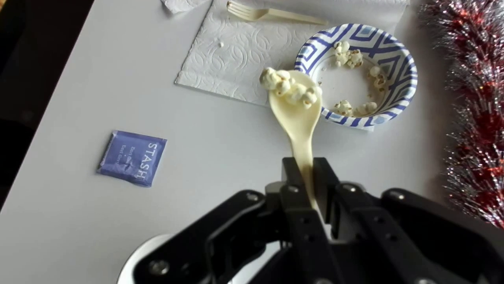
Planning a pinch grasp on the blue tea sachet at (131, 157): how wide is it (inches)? roughly 3.0 inches
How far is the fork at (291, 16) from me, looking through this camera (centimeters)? roughly 43.1 centimeters
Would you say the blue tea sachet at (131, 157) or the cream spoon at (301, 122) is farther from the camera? the blue tea sachet
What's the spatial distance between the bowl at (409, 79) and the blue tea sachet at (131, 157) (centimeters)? roughly 35.9 centimeters
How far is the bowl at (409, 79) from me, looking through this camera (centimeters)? roughly 34.9 centimeters
